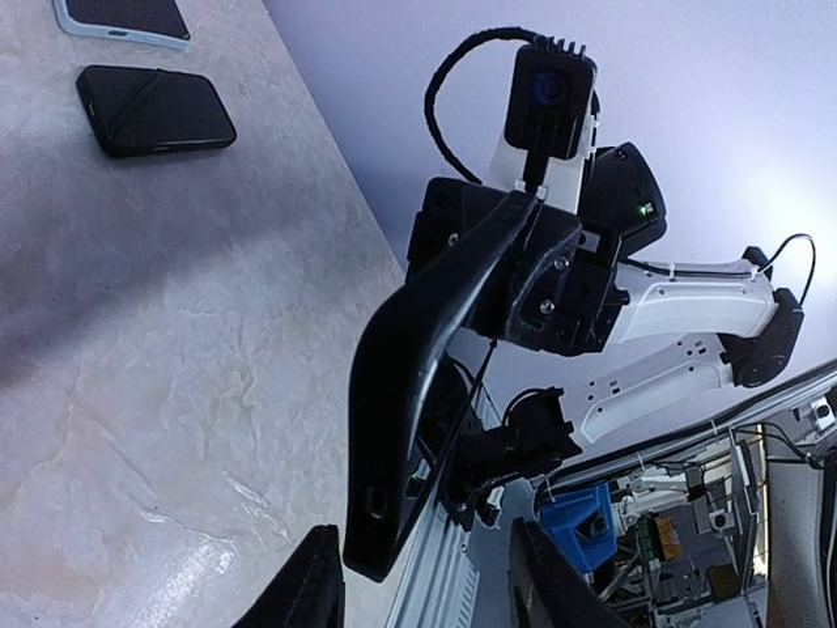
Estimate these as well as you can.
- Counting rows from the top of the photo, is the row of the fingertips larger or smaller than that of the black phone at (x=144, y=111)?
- larger
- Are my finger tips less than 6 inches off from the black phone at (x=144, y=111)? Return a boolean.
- false
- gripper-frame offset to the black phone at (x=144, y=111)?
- 7.8 inches left; 3.9 inches up; 9.6 inches forward
